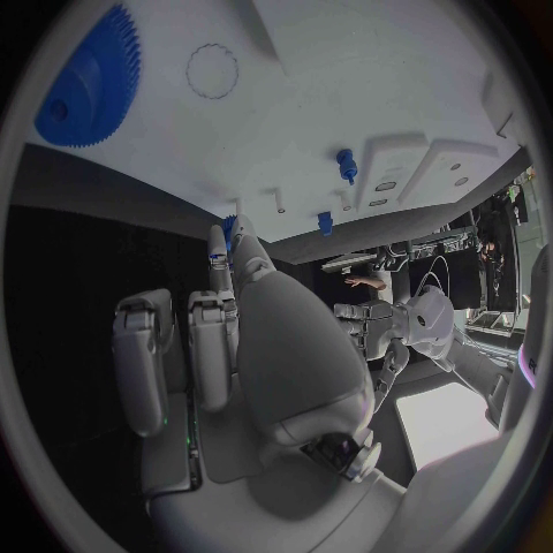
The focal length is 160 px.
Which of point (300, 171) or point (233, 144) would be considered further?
point (300, 171)

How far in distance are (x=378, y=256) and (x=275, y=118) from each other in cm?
183.7

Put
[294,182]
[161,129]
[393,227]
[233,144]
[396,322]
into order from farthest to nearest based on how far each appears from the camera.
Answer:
[393,227]
[396,322]
[294,182]
[233,144]
[161,129]

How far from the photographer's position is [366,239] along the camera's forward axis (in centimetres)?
39.7

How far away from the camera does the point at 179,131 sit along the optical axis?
6.3cm

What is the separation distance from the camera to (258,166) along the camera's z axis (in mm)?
107

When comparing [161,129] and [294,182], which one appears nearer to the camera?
[161,129]

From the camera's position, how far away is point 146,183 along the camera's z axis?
93mm

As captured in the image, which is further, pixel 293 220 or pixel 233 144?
pixel 293 220

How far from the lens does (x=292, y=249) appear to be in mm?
410

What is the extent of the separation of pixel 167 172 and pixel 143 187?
0.109 feet

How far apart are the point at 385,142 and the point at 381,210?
142mm

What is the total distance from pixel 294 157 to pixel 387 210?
0.630ft

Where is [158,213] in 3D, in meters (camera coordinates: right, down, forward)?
(-0.125, -0.056, 0.138)

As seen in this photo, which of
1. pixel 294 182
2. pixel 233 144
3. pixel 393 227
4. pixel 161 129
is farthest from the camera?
pixel 393 227

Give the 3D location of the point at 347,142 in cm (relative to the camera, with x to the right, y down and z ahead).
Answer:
(5.4, -7.8, 8.8)

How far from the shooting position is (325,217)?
0.198 meters

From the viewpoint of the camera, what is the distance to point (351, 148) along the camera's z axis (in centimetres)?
9.3

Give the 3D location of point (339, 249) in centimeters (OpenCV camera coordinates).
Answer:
(22.6, -7.4, 49.1)

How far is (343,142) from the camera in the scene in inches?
3.47

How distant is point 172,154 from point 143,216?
95 mm

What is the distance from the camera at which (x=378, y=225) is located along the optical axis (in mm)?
292

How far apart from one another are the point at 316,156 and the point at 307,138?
1.9cm
